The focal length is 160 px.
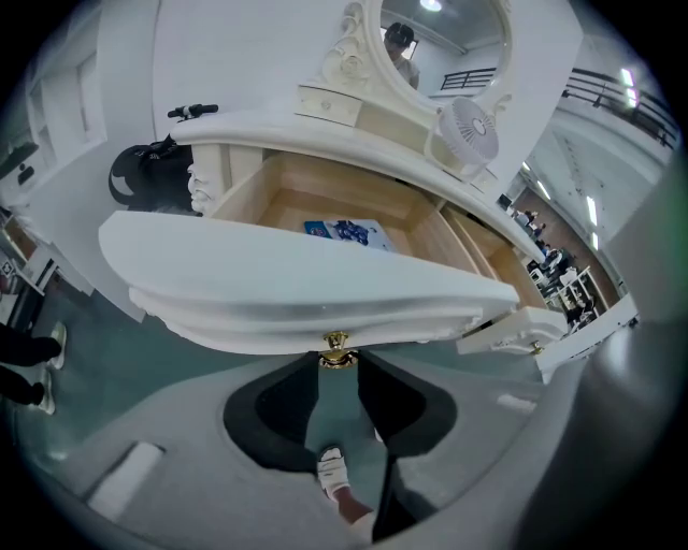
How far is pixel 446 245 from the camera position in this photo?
234 millimetres

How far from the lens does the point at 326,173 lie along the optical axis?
265mm

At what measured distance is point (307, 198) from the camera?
0.301 meters

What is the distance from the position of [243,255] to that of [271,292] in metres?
0.026

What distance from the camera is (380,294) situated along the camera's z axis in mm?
96

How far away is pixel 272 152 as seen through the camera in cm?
21.0

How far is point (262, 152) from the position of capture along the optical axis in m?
0.189

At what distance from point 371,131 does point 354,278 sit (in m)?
0.512

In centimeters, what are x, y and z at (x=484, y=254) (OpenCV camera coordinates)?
(45.2, -5.7, 41.2)

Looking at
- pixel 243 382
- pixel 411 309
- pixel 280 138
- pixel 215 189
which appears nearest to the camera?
pixel 243 382

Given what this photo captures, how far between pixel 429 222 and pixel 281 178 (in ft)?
0.955

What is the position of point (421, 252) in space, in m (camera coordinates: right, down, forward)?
(0.152, -0.036, 0.285)

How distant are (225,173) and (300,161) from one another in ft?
0.425

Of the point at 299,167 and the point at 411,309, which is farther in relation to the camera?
the point at 299,167

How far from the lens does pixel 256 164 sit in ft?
0.651

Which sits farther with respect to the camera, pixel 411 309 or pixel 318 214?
pixel 318 214

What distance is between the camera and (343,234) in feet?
0.843

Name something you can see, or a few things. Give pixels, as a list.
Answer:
- small brass knob [334, 349]
